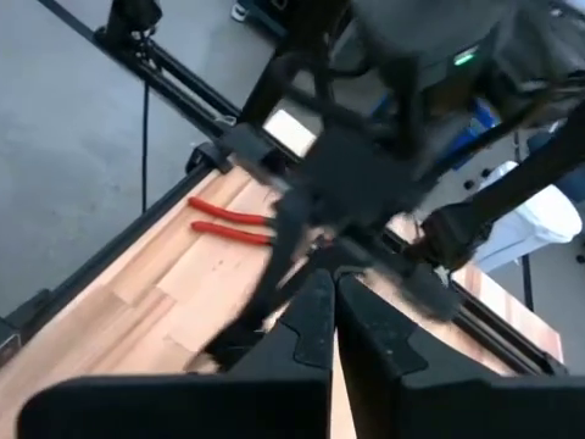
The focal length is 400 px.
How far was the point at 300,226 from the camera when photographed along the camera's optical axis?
0.789ft

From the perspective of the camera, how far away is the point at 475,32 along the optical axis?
18.0 cm

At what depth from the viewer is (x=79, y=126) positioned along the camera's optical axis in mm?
1446

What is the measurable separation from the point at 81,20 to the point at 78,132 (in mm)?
671

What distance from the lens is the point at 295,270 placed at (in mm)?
265

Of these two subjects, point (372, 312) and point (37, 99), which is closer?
point (372, 312)

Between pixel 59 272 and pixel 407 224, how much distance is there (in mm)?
980

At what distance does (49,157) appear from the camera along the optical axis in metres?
1.316

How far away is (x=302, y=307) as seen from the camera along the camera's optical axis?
81 millimetres

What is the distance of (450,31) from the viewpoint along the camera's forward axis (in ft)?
0.585

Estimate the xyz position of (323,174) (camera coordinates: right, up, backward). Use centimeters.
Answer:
(1.9, 2.7, -23.9)

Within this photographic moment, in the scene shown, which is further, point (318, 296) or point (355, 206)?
point (355, 206)

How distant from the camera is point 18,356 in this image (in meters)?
0.355

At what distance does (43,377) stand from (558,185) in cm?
270.3

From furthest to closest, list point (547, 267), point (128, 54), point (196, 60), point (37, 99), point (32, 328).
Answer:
point (547, 267)
point (196, 60)
point (37, 99)
point (128, 54)
point (32, 328)

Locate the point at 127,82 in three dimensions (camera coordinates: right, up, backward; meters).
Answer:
(-0.703, 0.583, -1.682)

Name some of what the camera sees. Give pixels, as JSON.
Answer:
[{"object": "cord", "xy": [301, 249]}]

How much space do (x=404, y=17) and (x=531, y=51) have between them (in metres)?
0.104
